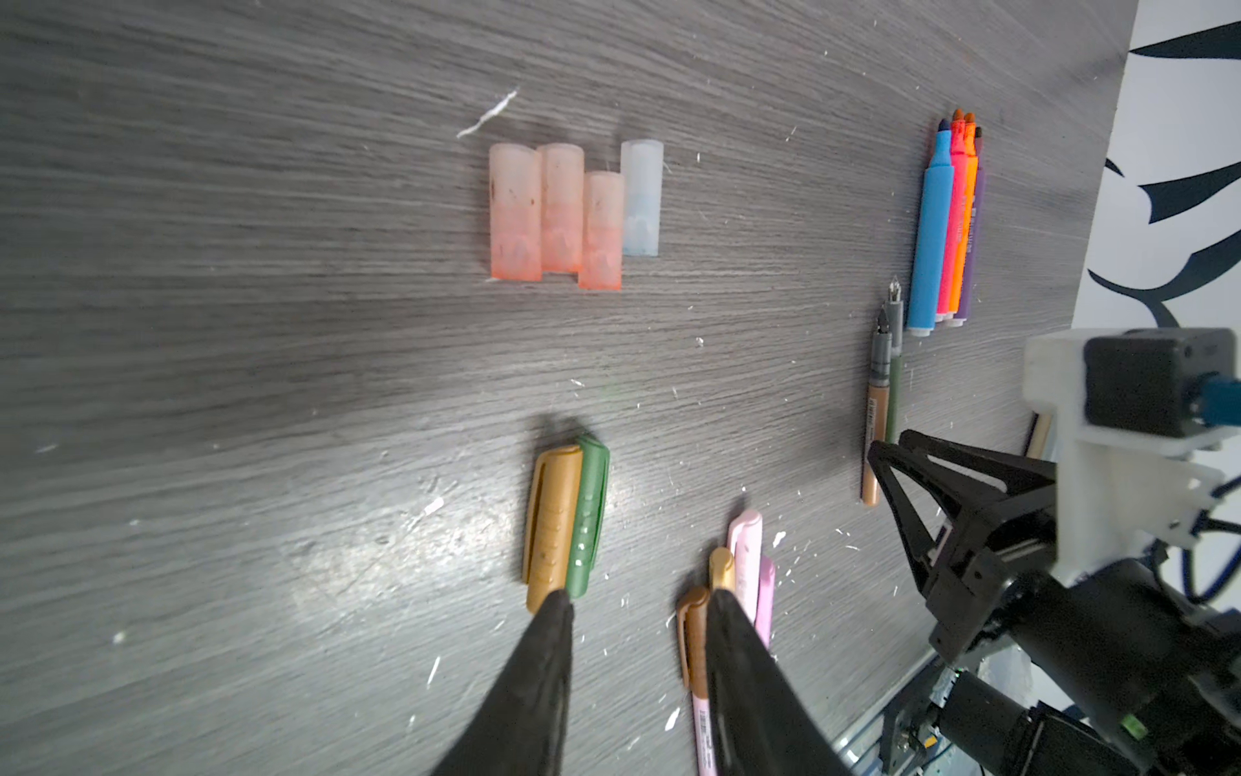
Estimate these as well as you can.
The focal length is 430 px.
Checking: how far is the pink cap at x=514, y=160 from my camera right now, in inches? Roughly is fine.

5 inches

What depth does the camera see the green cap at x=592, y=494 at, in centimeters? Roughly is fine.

16 centimeters

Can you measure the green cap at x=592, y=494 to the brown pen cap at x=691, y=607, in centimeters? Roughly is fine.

9 centimeters

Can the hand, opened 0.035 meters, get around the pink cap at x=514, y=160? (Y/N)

Y

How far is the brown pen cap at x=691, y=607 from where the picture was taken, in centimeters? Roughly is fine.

21 centimeters

